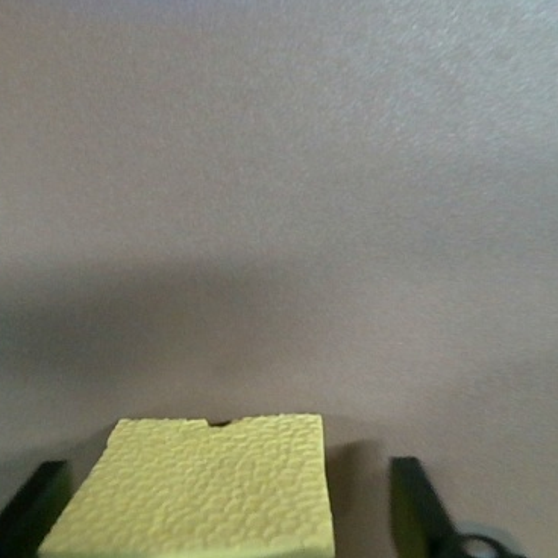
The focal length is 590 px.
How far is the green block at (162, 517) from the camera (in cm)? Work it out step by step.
True size ~ 5.4 cm
Edges: (61, 517), (329, 517)
Size in the image = 329 - 61 = 268 px
Distance = focal length * true size / size in the image = 590 * 5.4 / 268 = 11.9 cm
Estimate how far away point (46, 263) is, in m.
0.164
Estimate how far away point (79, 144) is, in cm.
15.9
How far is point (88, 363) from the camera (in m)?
0.167
